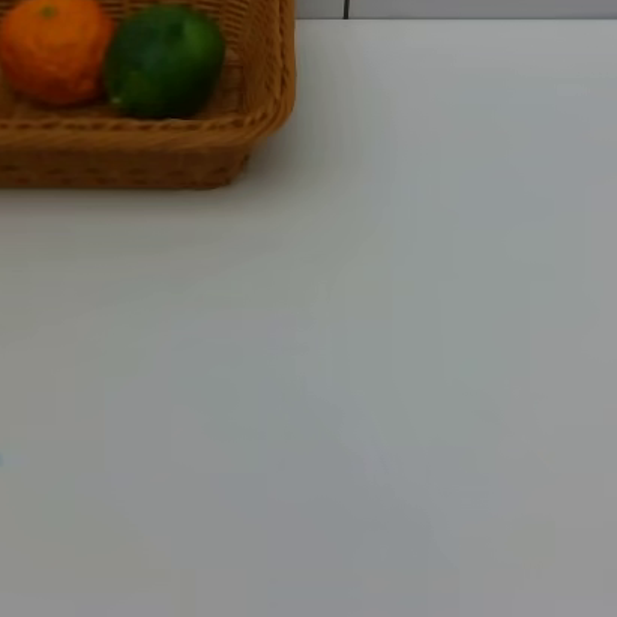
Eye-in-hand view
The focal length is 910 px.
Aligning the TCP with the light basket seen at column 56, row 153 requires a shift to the left.
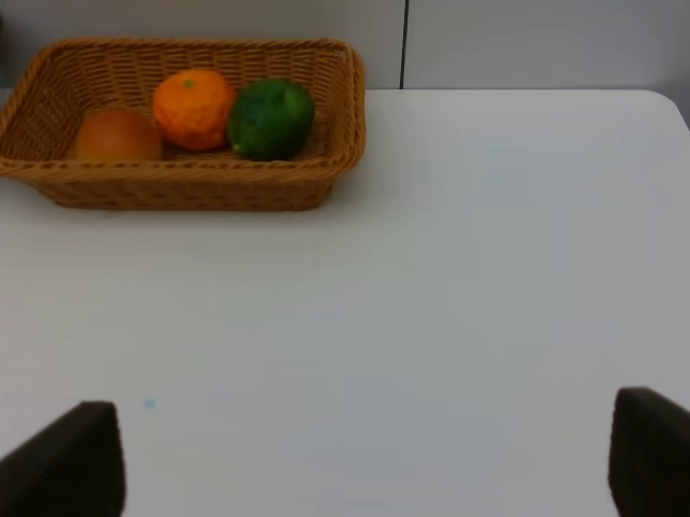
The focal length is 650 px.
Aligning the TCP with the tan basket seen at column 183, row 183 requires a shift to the left.
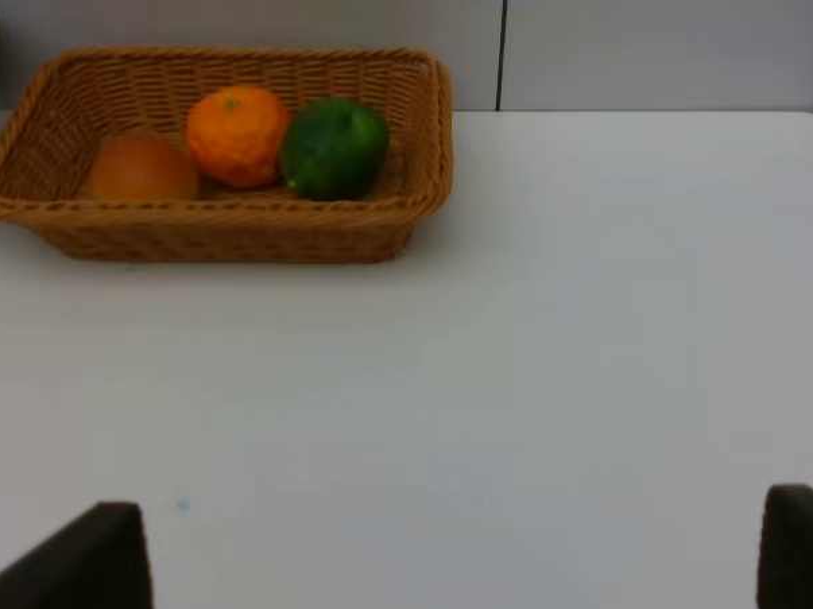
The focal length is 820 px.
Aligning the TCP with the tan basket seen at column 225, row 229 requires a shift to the left.
